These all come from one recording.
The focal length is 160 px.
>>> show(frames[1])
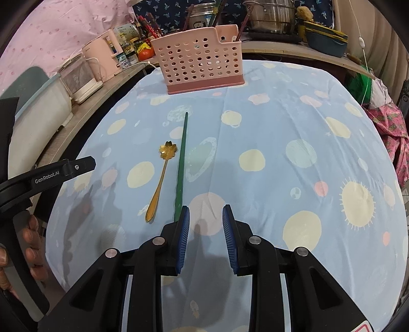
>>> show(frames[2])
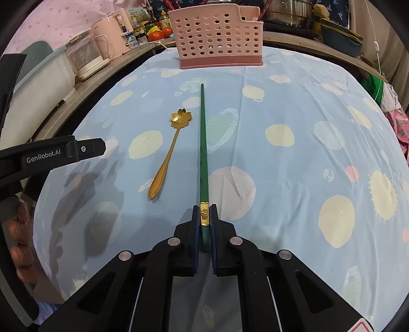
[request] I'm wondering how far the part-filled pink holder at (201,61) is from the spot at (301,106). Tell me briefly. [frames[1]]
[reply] I'd say 0.217 meters.
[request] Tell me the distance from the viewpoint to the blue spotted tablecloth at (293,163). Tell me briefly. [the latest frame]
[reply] Its depth is about 0.135 meters.
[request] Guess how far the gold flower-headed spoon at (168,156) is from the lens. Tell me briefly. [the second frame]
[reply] About 0.164 meters.
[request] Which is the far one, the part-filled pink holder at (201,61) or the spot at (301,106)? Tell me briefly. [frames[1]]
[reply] Looks like the part-filled pink holder at (201,61).
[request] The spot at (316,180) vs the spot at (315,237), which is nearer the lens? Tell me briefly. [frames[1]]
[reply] The spot at (315,237).
